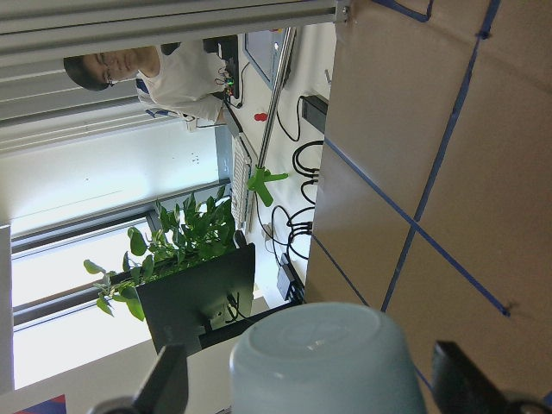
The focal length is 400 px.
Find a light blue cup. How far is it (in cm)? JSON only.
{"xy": [319, 358], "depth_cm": 11.5}
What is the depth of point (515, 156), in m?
0.386
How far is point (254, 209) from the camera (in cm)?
142.8
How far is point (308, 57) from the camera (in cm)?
81.4
